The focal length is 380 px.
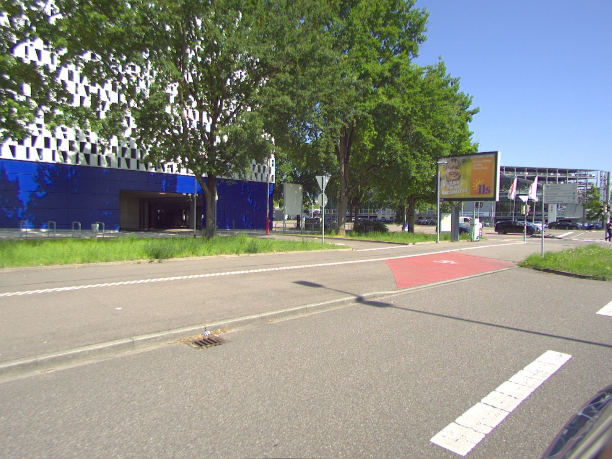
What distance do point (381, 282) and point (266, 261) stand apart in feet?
13.5

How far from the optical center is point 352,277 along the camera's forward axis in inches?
389

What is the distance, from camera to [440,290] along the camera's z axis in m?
8.92

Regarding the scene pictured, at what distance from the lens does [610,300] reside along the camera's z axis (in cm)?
798

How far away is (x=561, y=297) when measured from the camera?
8.33m

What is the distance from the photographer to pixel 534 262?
14.4 metres

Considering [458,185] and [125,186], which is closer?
[458,185]

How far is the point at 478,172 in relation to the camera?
23.6m

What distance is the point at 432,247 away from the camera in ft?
63.3

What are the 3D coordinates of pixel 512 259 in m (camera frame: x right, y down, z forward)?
(8.38, 1.15, 16.02)

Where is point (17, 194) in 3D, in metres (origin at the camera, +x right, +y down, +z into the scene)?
(-18.02, -2.10, 22.65)

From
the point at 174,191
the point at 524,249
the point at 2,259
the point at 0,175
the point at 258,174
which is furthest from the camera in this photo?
the point at 258,174

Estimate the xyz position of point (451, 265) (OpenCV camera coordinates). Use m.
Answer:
(4.99, 1.18, 13.42)

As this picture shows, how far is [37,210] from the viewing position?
23.5 m

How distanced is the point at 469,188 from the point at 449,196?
1314 millimetres

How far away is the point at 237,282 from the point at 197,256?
406 cm

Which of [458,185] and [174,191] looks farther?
[174,191]

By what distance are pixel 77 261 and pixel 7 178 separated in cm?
1809

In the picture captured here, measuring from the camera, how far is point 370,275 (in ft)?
34.1

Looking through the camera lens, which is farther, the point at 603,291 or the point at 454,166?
the point at 454,166

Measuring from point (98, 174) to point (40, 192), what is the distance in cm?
385

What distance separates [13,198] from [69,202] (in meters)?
3.11

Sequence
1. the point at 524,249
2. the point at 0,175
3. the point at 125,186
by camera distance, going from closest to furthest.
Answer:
the point at 524,249 < the point at 0,175 < the point at 125,186
